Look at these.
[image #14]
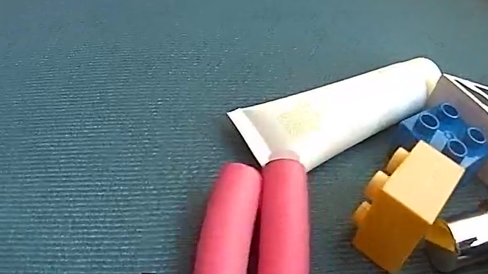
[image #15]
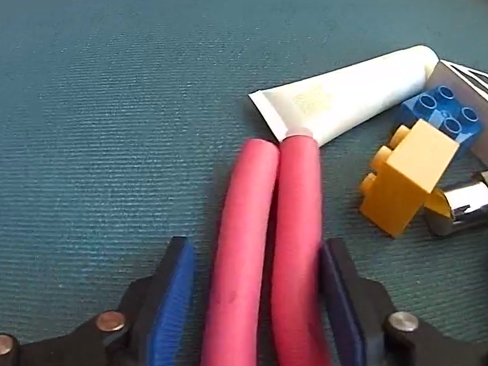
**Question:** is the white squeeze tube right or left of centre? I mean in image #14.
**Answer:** right

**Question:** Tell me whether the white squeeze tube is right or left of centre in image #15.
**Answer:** right

